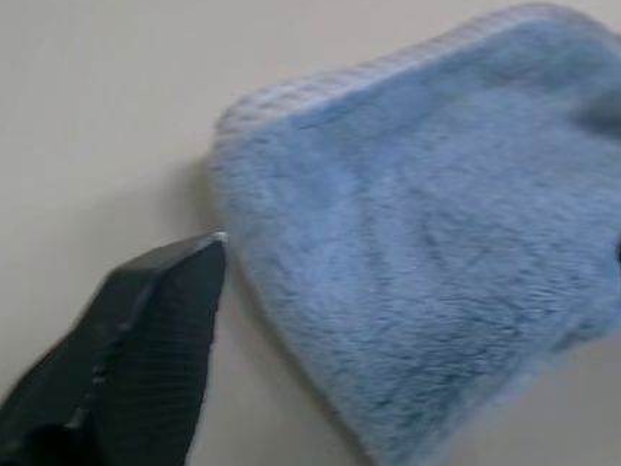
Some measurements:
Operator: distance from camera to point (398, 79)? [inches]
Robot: 7.8 in.
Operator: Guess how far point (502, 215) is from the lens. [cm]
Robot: 16.7 cm.
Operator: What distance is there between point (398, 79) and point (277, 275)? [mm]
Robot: 86 mm.
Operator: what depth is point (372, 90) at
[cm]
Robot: 19.3 cm.
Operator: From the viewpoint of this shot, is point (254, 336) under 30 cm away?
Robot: Yes.
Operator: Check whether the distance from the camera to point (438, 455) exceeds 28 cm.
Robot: No.
